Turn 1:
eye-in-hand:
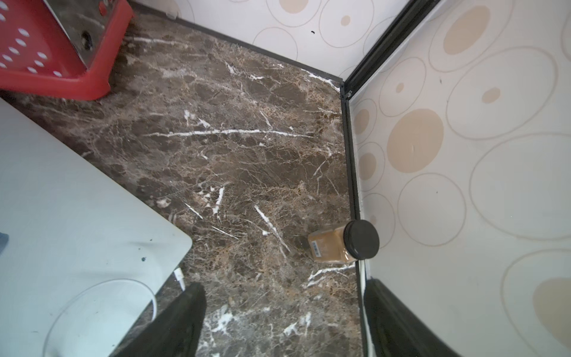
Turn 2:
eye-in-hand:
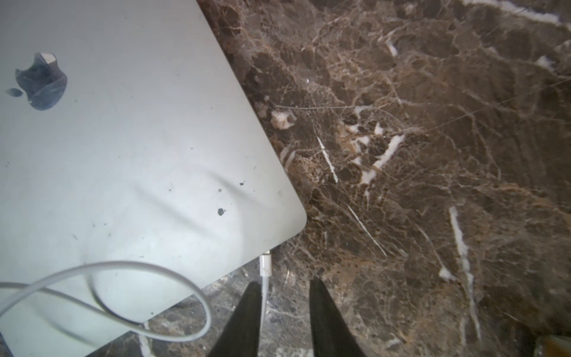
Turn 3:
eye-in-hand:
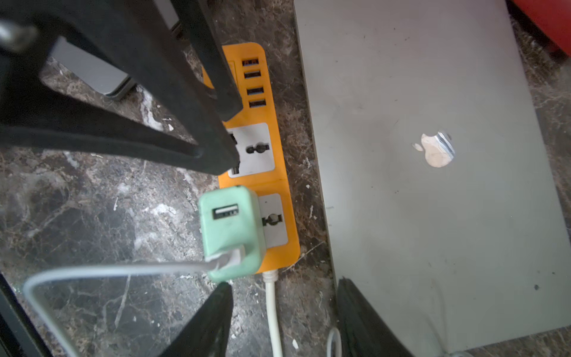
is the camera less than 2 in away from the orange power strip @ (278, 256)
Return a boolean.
false
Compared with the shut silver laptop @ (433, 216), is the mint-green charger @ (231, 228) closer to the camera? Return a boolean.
true
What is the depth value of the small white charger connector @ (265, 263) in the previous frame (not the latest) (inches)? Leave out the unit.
5.0
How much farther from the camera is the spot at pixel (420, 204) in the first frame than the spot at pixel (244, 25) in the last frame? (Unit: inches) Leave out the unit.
5.2
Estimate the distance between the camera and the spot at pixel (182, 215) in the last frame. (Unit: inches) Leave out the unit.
6.5
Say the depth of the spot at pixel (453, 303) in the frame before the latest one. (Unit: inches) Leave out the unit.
5.2
